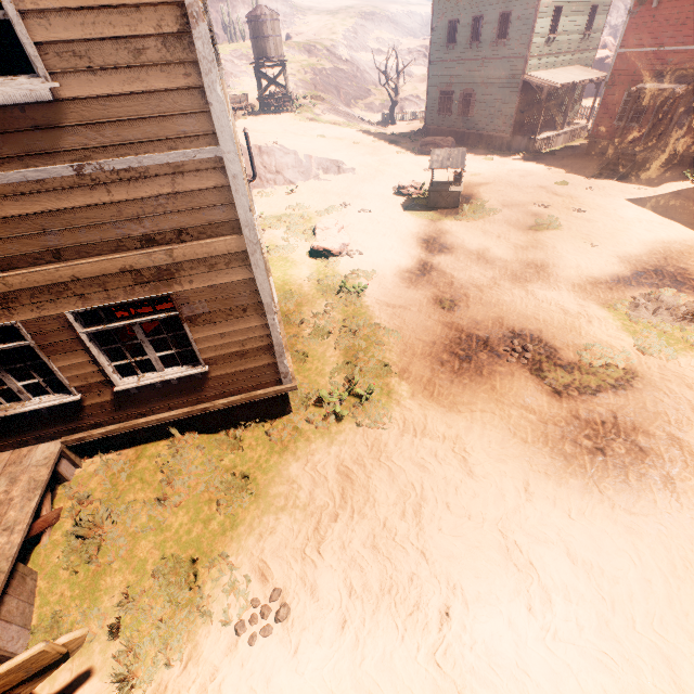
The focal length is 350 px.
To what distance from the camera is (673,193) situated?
1527cm

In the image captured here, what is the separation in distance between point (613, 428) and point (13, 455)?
1074 cm

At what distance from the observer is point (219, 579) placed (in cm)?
503

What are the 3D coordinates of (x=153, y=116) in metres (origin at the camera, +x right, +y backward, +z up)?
(-2.10, -3.76, 2.50)

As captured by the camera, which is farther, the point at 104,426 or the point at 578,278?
the point at 578,278

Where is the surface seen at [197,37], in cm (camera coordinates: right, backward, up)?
(-149, -346, 309)

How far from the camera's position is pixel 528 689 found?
4.04m

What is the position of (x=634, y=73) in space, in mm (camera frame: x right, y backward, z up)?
(15012, -18094, 14277)

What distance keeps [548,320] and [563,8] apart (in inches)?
919

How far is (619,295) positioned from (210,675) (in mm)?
12251

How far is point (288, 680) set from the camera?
13.9ft

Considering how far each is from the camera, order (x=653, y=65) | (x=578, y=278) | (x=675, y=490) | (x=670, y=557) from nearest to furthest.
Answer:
1. (x=670, y=557)
2. (x=675, y=490)
3. (x=578, y=278)
4. (x=653, y=65)

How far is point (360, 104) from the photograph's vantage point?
41.7 m

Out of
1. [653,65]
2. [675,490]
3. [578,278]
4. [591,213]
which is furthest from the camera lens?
[653,65]

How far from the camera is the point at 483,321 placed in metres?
9.48

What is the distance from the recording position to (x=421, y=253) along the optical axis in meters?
12.9

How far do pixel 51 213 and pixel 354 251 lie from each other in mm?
10272

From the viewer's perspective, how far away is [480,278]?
11.2 m

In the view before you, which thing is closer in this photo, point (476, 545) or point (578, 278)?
point (476, 545)

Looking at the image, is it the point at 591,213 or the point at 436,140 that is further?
the point at 436,140

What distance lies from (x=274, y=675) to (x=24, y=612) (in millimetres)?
3526

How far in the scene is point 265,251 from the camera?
11.4 m

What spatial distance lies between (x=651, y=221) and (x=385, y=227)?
33.6 ft
